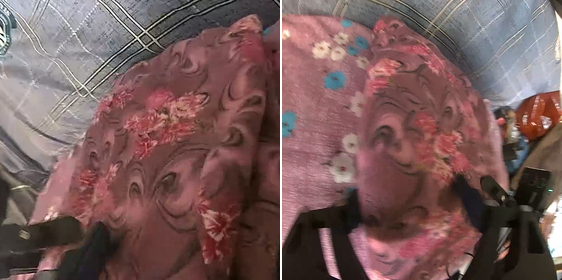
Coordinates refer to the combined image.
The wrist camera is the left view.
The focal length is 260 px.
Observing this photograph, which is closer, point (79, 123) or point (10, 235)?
point (10, 235)

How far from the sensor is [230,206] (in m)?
0.084

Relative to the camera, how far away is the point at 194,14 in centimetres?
23.0

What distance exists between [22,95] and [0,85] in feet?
0.272

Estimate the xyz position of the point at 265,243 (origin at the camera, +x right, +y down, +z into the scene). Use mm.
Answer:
(44, 37, 78)

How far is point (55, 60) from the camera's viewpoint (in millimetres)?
369

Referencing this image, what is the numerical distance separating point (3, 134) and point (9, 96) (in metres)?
0.195

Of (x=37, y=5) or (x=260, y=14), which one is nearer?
(x=260, y=14)

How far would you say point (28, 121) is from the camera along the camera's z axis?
53.3 centimetres

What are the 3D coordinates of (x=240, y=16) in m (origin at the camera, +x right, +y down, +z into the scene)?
(0.090, -0.119, 0.208)

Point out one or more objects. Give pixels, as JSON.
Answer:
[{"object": "rose-print garment", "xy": [172, 165]}]

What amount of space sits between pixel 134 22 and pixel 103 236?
234mm

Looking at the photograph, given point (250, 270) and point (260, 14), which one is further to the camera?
point (260, 14)

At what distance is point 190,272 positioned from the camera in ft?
0.259

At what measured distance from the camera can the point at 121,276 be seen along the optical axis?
0.104 meters

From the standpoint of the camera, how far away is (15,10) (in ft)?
1.116

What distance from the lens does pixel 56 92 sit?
422 millimetres

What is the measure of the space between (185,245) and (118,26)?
262mm
